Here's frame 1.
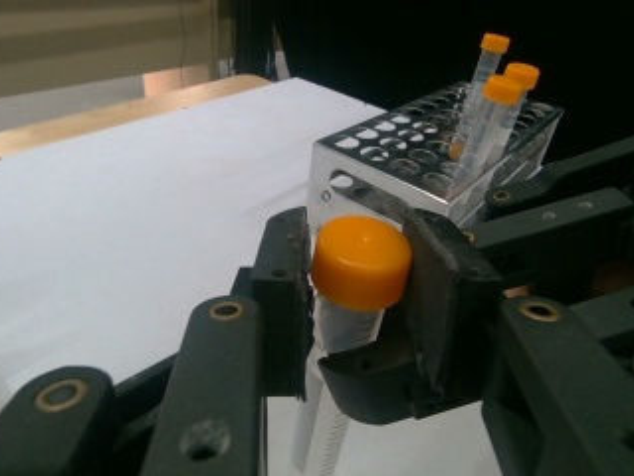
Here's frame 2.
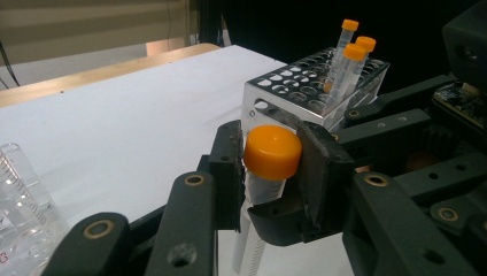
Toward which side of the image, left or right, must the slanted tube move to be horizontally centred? left
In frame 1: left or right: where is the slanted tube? right
